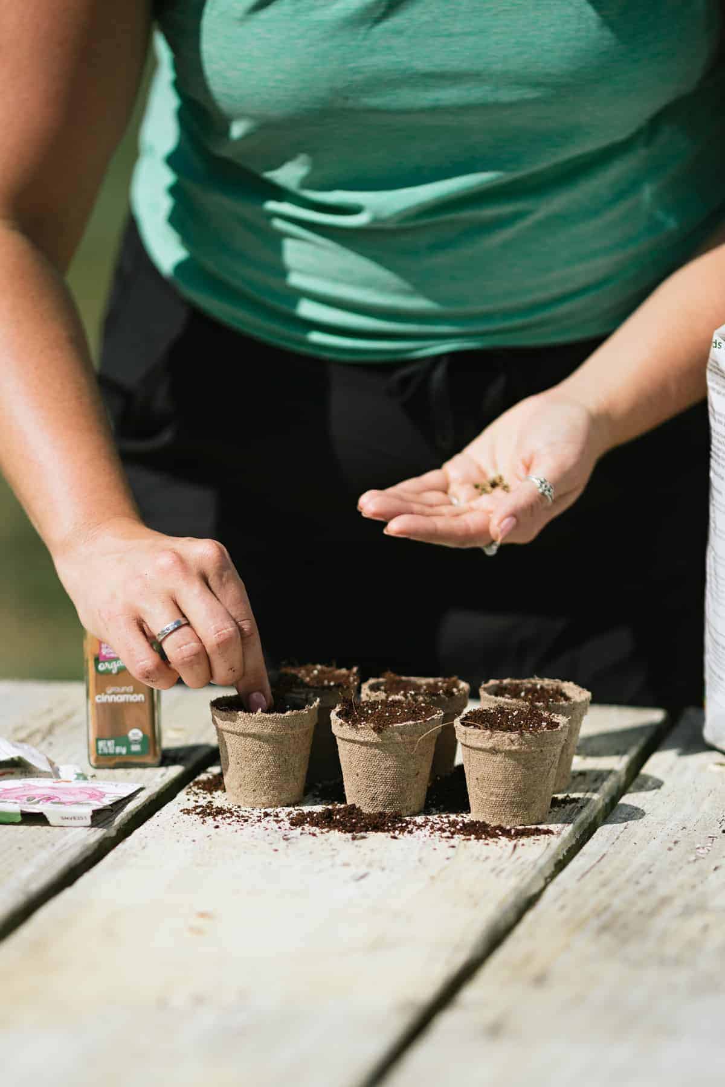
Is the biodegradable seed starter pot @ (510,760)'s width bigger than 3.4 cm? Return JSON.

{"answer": true}

